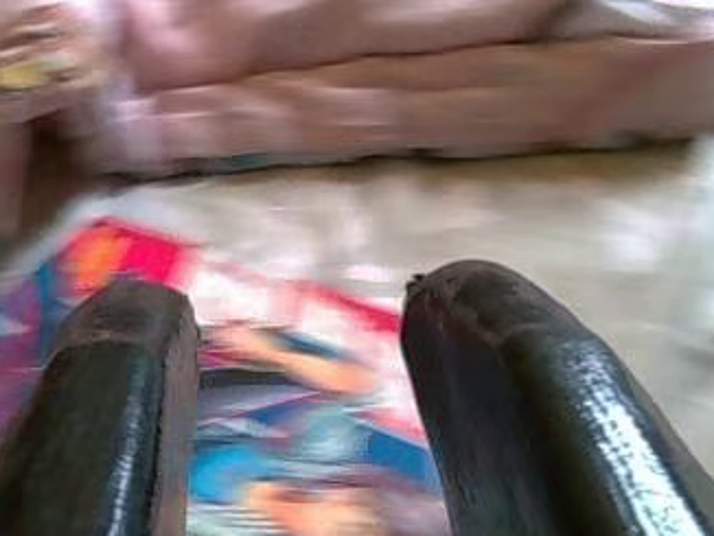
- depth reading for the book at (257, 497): 25.7 centimetres
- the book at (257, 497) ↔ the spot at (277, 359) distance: 6.1 centimetres
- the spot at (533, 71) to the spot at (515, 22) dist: 2.3 centimetres
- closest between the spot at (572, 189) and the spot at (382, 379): The spot at (382, 379)
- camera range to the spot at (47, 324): 32.1 centimetres
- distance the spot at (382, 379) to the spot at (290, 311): 4.9 centimetres
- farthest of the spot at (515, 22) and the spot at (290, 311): The spot at (515, 22)
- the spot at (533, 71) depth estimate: 40.9 centimetres
